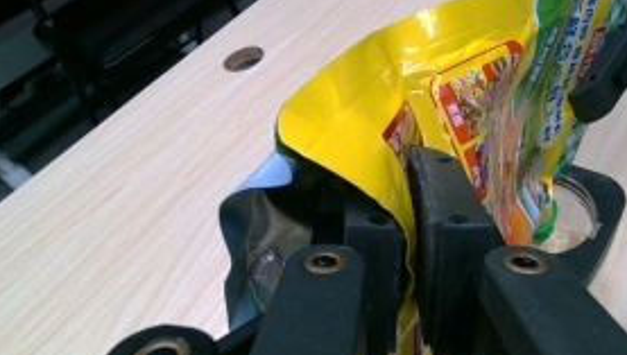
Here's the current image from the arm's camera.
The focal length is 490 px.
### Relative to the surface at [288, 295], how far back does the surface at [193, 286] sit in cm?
31.2

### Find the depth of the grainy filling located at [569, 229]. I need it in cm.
23.8

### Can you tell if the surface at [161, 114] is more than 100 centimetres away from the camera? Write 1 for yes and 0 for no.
0

